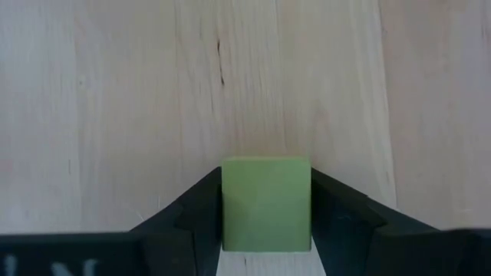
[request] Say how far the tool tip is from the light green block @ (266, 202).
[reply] 2.9 centimetres
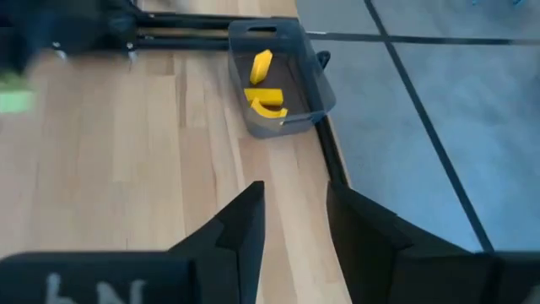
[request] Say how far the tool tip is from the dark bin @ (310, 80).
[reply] 43.5 centimetres
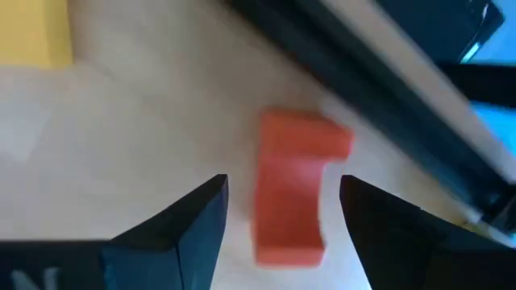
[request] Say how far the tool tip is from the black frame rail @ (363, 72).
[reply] 5.5 centimetres
